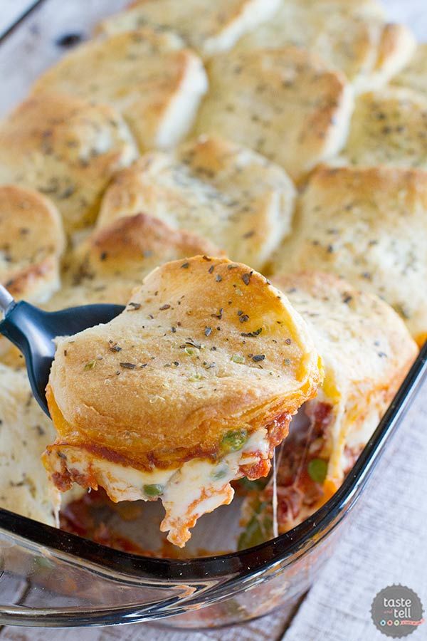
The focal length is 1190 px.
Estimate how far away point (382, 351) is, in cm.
40.5
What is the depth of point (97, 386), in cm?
33.8
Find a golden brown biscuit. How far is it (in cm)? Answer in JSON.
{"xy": [181, 389], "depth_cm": 33.3}
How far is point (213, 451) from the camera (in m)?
0.326
